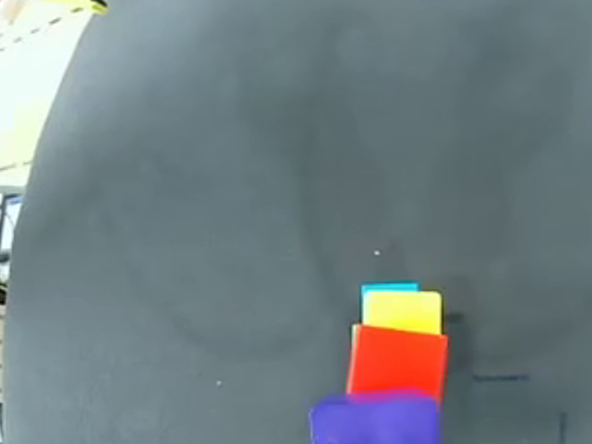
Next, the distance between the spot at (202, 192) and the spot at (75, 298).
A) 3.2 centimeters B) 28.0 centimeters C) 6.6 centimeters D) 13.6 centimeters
D
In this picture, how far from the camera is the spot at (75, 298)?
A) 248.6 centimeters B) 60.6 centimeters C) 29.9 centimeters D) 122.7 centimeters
C
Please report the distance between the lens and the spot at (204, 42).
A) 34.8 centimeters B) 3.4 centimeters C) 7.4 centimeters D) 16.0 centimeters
A
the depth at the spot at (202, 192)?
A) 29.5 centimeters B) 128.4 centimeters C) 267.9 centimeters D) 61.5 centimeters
A
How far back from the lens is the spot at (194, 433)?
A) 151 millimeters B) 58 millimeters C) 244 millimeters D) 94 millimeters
C
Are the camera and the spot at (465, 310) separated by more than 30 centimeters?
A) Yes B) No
B
